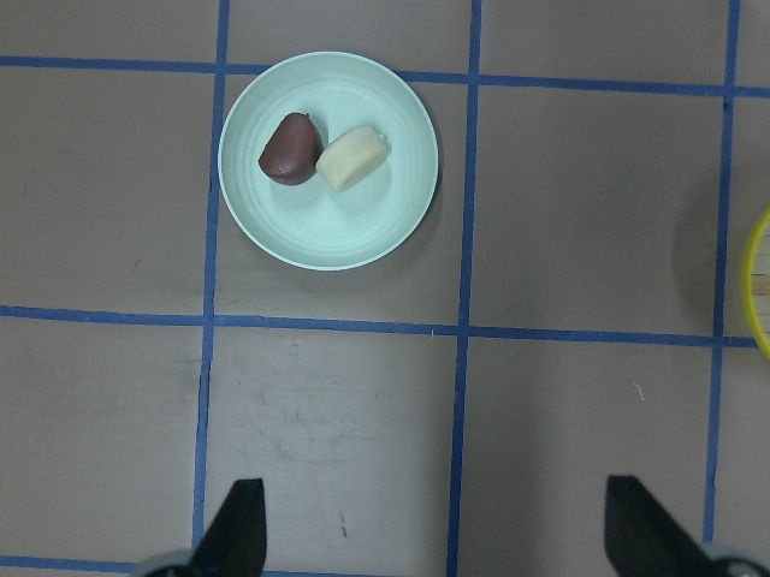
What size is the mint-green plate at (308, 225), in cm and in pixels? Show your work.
True span ≈ 19.8 cm
Opposite edges: (219, 161), (437, 161)
Span in the image = 437 - 219 = 218 px
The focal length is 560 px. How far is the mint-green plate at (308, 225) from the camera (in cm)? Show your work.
Depth = focal length * true span / span in the image = 560 * 19.8 / 218 = 50.9 cm
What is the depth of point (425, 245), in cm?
52.9
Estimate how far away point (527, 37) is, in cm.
53.0
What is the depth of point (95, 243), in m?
0.529
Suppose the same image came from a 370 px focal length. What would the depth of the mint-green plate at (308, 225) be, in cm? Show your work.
Depth = focal length * true span / span in the image = 370 * 19.8 / 218 = 33.6 cm
